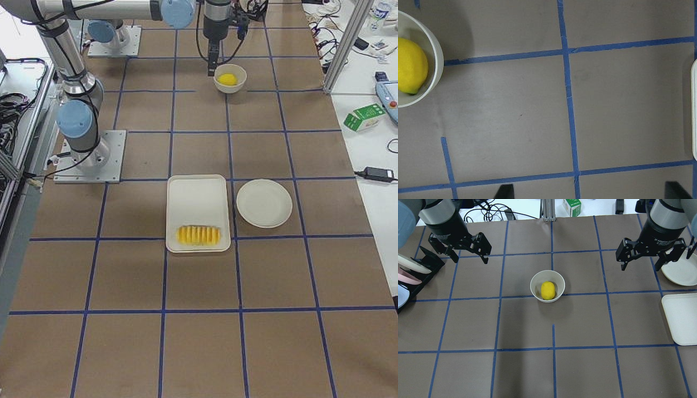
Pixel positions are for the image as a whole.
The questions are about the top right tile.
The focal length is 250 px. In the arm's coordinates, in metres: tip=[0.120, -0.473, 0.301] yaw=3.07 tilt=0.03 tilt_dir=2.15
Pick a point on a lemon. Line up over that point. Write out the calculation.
Lemon: at (409, 66)
Where the gripper would land: (573, 108)
Offset right in the picture: about -0.259 m
Offset up in the picture: about 0.084 m
Picture right, in the arm's axes = (cos(yaw), sin(yaw)) = (cos(3.07), sin(3.07)) = (-0.997, 0.072)
Picture up, in the arm's axes = (-sin(yaw), cos(yaw)) = (-0.072, -0.997)
Move = offset right * picture right + offset up * picture up = -0.259 * (-0.997, 0.072) + 0.084 * (-0.072, -0.997) = (0.252, -0.102) m
Target = tip + move = (0.120, -0.473) + (0.252, -0.102) = (0.372, -0.575) m
Distance to move = sqrt(0.252^2 + (-0.102)^2) = 0.272 m
Lined up before the move (within 0.02 m)? 0.272 >= 0.02, so no
